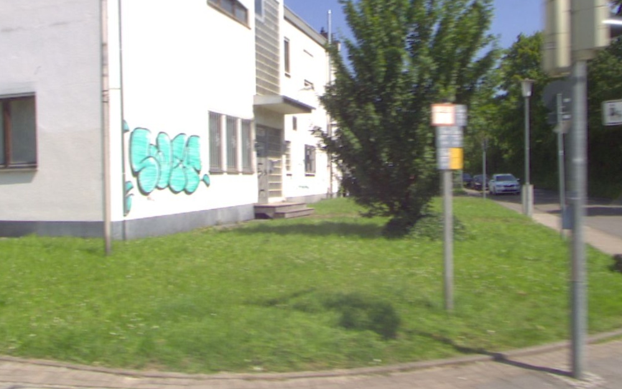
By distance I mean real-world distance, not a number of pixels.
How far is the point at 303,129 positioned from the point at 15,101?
55.4 feet

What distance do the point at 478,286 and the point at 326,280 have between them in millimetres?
1787

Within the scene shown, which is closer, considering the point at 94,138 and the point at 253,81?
the point at 94,138

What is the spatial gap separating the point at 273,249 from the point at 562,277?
4191 millimetres

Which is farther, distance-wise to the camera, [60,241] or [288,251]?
[60,241]

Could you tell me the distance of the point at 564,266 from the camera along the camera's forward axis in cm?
902

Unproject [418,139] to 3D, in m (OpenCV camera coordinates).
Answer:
(1.91, -0.95, 10.98)

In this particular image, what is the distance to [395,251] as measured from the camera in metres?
10.0

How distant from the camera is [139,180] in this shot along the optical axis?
495 inches

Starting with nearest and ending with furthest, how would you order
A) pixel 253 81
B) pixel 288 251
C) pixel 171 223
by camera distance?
pixel 288 251 < pixel 171 223 < pixel 253 81

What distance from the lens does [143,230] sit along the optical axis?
12.7 metres

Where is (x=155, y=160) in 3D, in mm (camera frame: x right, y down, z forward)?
(-3391, -698, 13156)

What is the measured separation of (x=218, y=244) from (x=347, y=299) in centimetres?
433

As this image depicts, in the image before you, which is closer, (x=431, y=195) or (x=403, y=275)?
(x=403, y=275)

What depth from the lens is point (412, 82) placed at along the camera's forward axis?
11.7 m

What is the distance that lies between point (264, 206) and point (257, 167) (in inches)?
46.6

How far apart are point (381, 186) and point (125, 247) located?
5.02m

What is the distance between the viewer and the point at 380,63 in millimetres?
10743

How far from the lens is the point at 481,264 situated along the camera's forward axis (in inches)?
349

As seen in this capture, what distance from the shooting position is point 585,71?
15.2 feet

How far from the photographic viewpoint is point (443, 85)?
1086 centimetres

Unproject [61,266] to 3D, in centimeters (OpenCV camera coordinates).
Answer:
(-330, 91, 793)

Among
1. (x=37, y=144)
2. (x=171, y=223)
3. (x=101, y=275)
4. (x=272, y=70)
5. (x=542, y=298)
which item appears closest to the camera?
(x=542, y=298)
